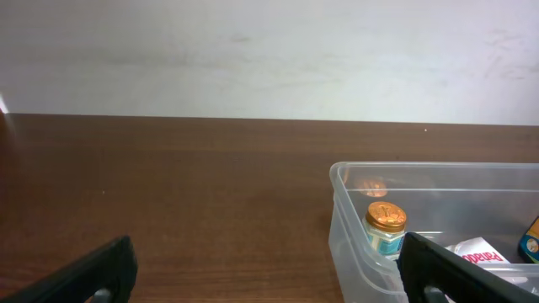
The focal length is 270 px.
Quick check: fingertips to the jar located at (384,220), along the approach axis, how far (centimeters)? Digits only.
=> 14
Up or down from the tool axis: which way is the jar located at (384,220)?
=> down
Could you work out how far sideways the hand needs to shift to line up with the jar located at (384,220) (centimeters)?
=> right by 11
